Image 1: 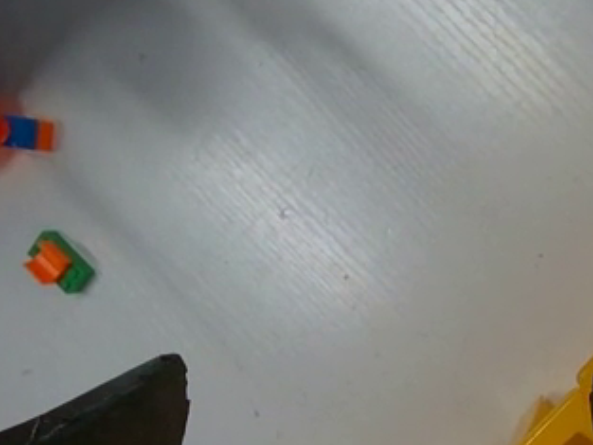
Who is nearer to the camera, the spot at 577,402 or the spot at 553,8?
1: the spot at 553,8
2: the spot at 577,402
2
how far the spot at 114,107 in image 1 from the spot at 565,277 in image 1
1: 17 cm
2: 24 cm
2
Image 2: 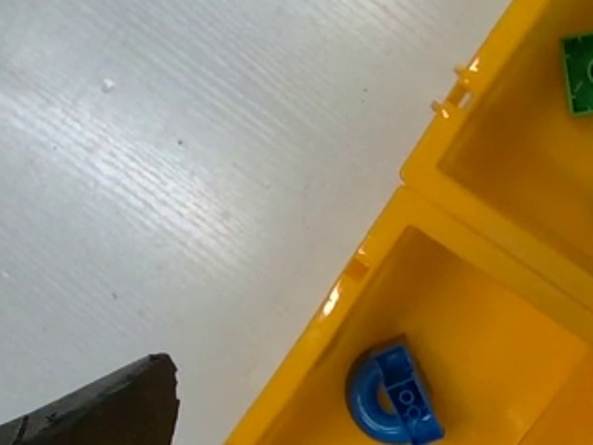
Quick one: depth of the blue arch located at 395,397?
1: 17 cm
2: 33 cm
2
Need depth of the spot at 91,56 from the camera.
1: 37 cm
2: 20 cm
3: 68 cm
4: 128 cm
1
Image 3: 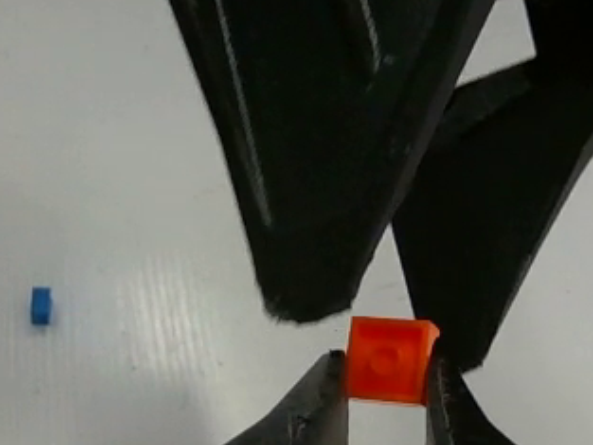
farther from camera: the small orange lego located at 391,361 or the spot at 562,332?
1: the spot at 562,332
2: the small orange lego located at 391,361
1
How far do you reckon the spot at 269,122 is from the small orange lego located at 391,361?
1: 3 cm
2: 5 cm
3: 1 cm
2
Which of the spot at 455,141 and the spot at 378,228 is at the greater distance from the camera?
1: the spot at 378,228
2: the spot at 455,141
2
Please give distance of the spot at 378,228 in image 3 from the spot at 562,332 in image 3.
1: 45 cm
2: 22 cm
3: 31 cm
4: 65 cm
1
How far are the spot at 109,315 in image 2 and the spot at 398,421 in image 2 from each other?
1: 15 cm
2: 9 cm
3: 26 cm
1
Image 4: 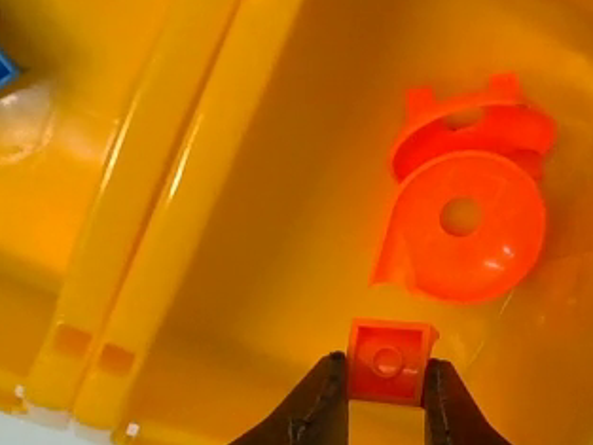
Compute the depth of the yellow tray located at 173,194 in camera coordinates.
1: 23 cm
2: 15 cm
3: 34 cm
2
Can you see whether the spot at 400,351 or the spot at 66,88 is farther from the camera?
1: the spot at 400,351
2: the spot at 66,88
2
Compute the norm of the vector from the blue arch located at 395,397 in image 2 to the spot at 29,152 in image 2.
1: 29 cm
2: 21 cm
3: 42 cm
2
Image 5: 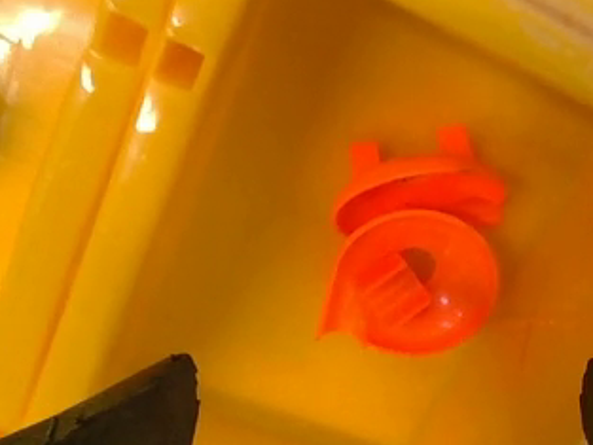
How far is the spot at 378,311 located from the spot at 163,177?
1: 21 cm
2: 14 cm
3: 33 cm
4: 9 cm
4
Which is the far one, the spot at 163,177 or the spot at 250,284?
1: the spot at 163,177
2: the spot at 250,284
2
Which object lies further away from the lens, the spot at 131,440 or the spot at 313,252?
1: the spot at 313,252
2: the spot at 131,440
1
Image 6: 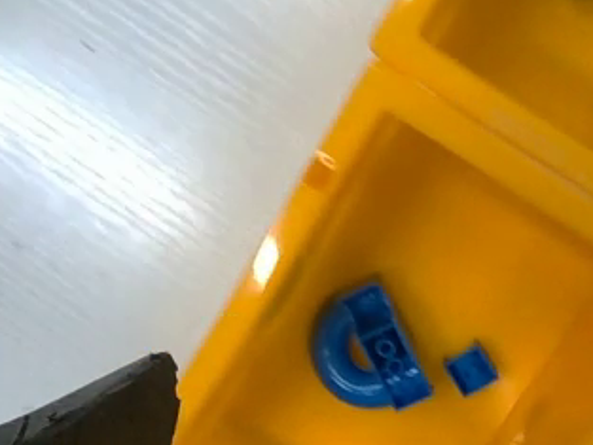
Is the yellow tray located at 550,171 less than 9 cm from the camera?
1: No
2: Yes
1
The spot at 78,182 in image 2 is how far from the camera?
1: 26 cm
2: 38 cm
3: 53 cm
2
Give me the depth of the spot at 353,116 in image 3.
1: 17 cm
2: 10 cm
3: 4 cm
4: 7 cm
2
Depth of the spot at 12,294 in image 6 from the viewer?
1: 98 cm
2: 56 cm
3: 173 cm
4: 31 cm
4
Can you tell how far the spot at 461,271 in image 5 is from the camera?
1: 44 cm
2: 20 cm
2
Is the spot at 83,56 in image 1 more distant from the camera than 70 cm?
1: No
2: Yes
1
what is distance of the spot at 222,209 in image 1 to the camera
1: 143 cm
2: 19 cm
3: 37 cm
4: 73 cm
3
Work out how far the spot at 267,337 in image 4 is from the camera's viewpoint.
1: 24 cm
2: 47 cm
1
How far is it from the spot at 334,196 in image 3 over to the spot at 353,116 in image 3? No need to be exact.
1 cm
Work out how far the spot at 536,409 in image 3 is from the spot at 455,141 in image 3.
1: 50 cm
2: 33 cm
2
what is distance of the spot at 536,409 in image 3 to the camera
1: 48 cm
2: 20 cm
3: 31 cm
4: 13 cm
1
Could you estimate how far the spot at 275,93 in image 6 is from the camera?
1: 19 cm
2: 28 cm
2
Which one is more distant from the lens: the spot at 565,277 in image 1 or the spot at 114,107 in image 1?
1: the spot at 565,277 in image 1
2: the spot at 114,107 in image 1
2
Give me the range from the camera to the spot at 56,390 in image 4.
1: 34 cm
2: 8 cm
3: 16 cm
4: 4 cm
3
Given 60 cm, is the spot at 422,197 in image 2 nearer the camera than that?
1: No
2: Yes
2
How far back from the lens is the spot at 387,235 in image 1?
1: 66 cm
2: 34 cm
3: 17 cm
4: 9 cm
2
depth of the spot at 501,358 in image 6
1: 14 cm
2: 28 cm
2
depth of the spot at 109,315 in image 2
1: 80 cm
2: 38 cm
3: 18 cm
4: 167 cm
2
